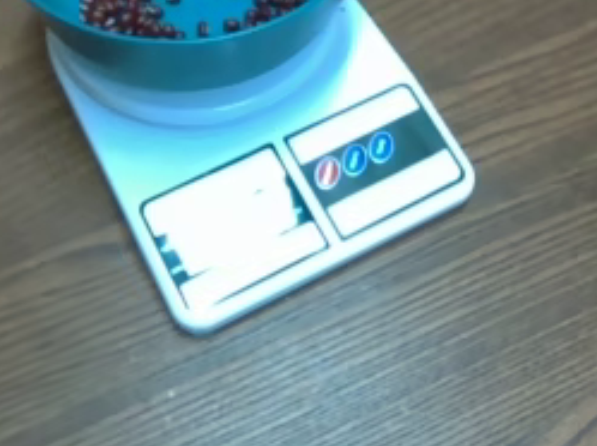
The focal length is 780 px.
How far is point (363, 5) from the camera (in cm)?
42.9
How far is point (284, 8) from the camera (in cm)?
37.3
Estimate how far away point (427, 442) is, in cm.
32.0
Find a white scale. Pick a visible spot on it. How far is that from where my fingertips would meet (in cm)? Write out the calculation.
Where the fingertips would meet: pixel (266, 433), depth ≈ 9.5 cm
White scale: pixel (274, 171), depth ≈ 35.6 cm
Forward = object depth − fingertip depth = 35.6 − 9.5 = 26.1 cm
Right of the fingertips ≈ 0.1 cm
Down from the fingertips ≈ -2.8 cm
Total distance = √(forward² + right² + down²) = √(26.1² + 0.1² + (-2.8)²) = 26.2 cm
